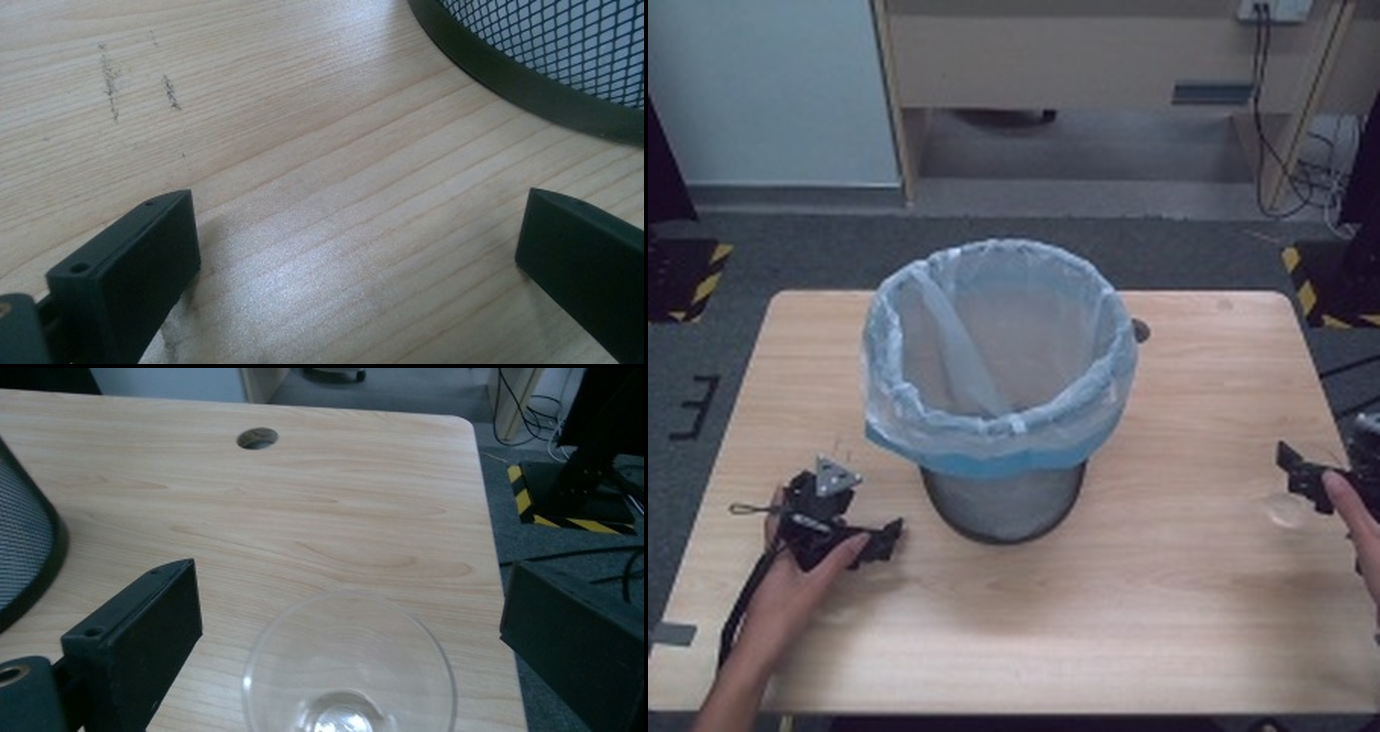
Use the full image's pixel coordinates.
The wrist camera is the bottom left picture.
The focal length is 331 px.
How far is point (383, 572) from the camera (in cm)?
25.8
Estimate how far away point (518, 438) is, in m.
1.47
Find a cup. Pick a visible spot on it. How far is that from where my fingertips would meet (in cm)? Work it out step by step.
Where the fingertips would meet: pixel (347, 569), depth ~ 11.2 cm
Cup: pixel (350, 670), depth ~ 20.9 cm
Forward = object depth - fingertip depth = 20.9 - 11.2 = 9.7 cm
Right of the fingertips ~ 0.9 cm
Down from the fingertips ~ 7.0 cm
Straight-line distance = sqrt(forward**2 + right**2 + down**2) = sqrt(9.7**2 + 0.9**2 + 7.0**2) = 12.0 cm
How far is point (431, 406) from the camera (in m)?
1.68
